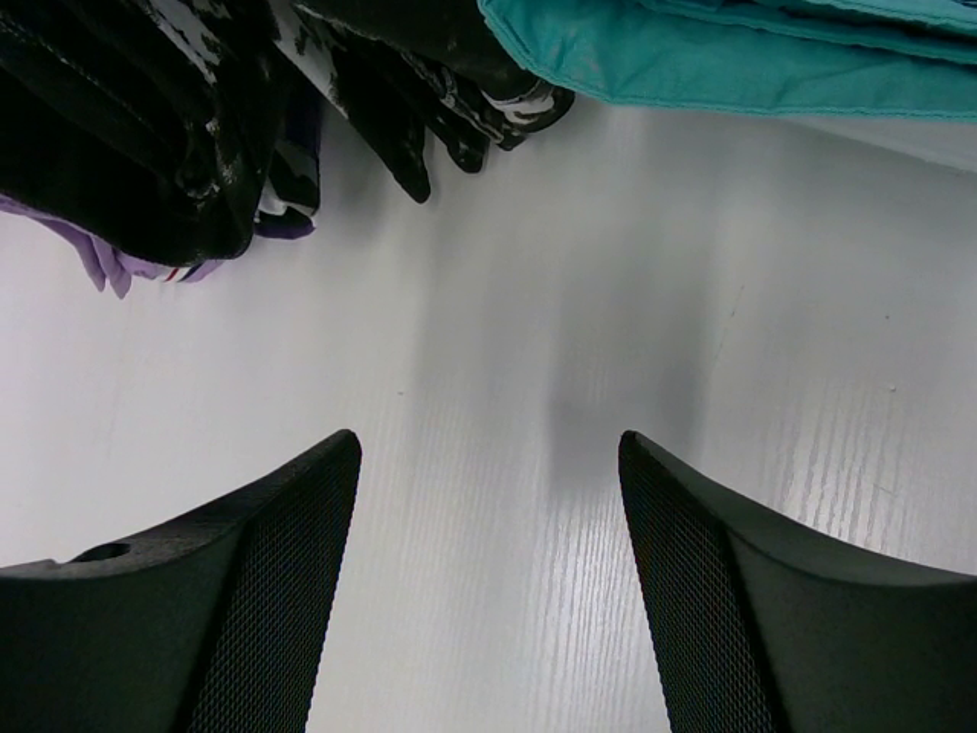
Distance from the end of the fingers to the lilac cloth at (107, 266), please. Answer in centimetres. Format: JSON
Answer: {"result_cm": 22.9}
Distance from the end of the fingers to the teal fabric at (765, 57), please. Answer in centimetres. Format: JSON
Answer: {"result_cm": 10.5}
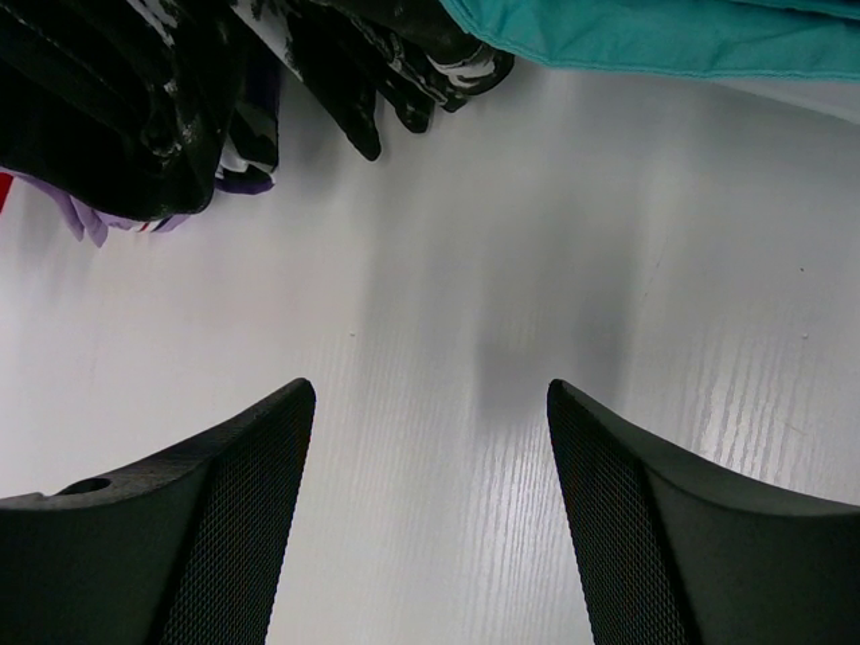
Distance from the end of the fingers to the lilac cloth at (82, 218), please. Answer in centimetres. Format: JSON
Answer: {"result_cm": 22.3}
Distance from the end of the fingers to the teal fabric at (703, 39), please. Answer in centimetres. Format: JSON
Answer: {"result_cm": 10.6}
